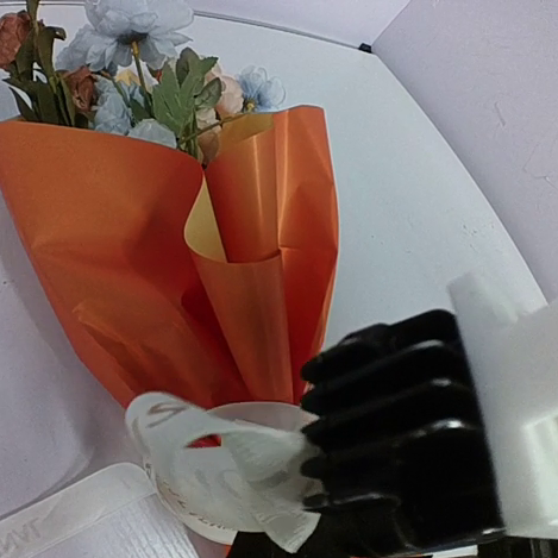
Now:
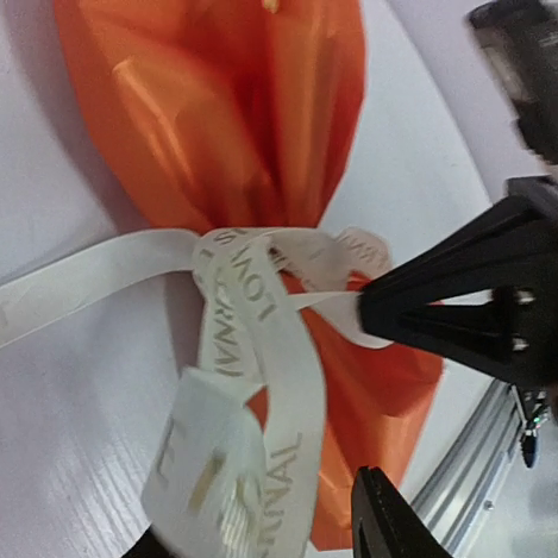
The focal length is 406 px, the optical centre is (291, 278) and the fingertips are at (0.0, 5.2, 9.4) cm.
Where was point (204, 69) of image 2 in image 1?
[154, 292]
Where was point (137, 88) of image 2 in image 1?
[100, 324]
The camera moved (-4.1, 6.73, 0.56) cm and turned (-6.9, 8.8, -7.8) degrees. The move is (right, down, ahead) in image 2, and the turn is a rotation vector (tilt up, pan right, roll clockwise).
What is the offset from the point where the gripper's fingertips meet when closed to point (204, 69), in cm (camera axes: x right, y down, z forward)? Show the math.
Same point in image 1: (154, 292)
Lens distortion: too large to triangulate
Depth by eye: about 15.3 cm
Right of the camera: about -3.7 cm
Down from the camera: about -8.8 cm
Offset = (right, down, depth) - fingertips = (-3.7, -8.8, 15.3) - (0.0, 5.2, 9.4) = (-3.7, -14.0, 5.9) cm
Between the fingers? no
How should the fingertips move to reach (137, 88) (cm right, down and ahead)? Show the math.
Same point in image 1: (100, 324)
Lens distortion: too large to triangulate
Depth by eye: about 14.1 cm
Right of the camera: about -6.1 cm
Down from the camera: about -7.5 cm
Offset = (right, down, depth) - fingertips = (-6.1, -7.5, 14.1) - (0.0, 5.2, 9.4) = (-6.1, -12.7, 4.7) cm
Between the fingers? no
